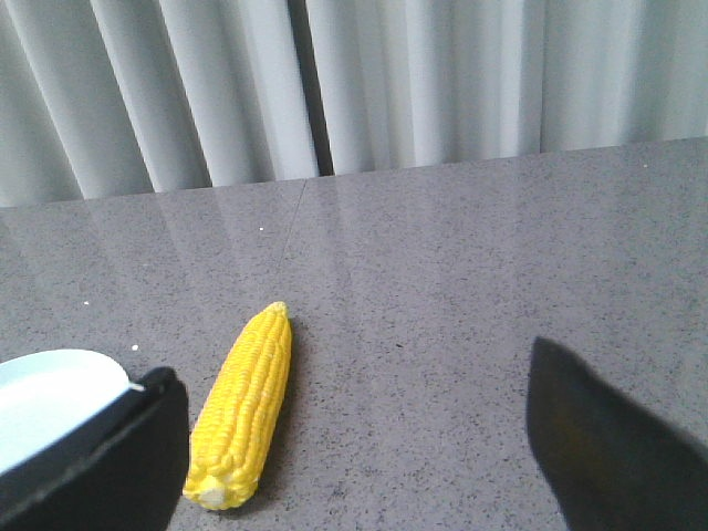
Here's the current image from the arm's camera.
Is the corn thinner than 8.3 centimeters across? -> Yes.
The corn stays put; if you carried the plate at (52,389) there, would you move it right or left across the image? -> right
